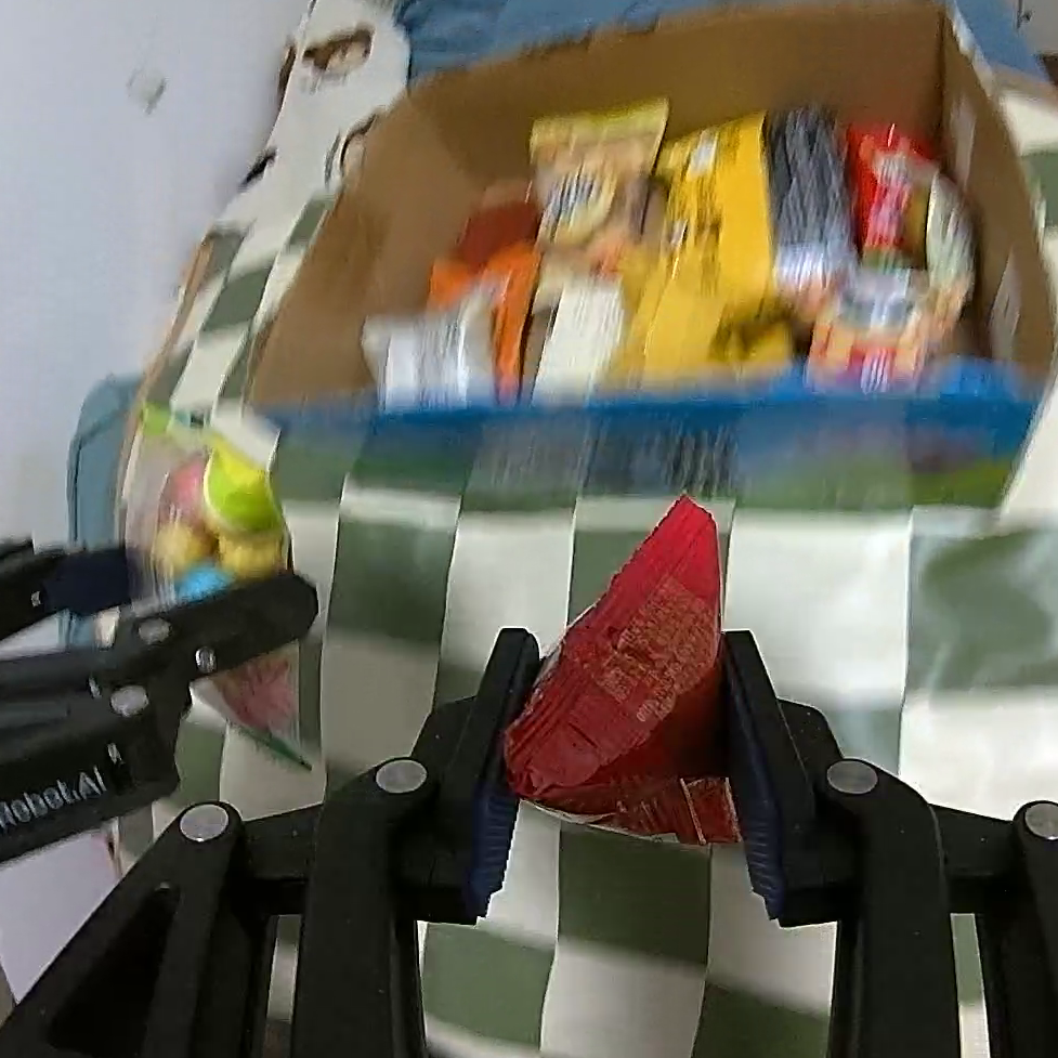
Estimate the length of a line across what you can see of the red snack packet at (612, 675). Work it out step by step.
Actual size ≈ 2.9 cm
Opposite edges: (537, 681), (722, 668)
Size in the image = √((722 - 537)² + (681 - 668)²) = 185 px
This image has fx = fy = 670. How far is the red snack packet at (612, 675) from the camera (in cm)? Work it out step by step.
Distance = focal length · actual size / size in the image = 670 · 2.9 / 185 = 10.5 cm
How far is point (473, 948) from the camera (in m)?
0.29
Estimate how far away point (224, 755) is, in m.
0.36
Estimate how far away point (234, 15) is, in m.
1.03
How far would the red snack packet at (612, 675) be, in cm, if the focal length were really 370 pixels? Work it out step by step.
Distance = focal length · actual size / size in the image = 370 · 2.9 / 185 = 5.8 cm
